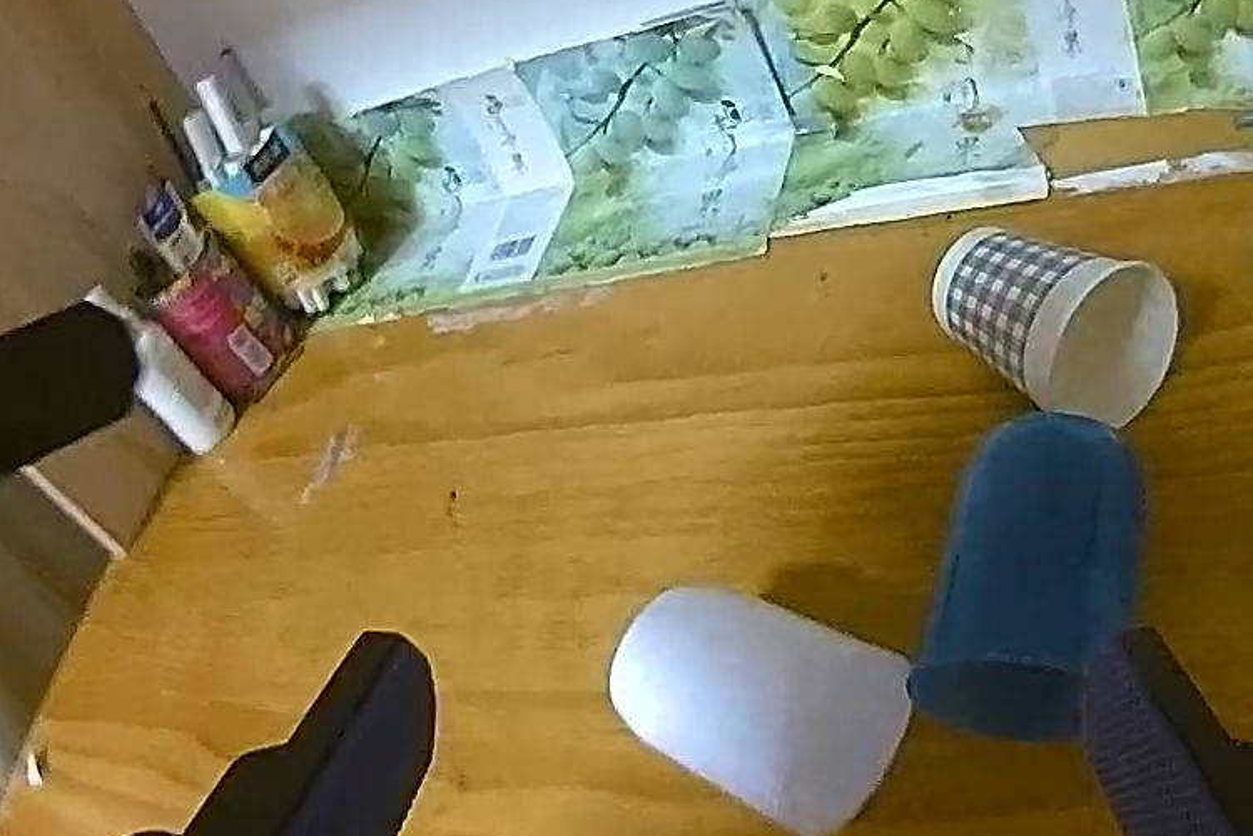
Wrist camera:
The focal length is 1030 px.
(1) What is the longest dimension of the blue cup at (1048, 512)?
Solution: I'd put the blue cup at (1048, 512) at 11.0 centimetres.
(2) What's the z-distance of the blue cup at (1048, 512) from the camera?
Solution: It's roughly 31.5 centimetres from the lens.
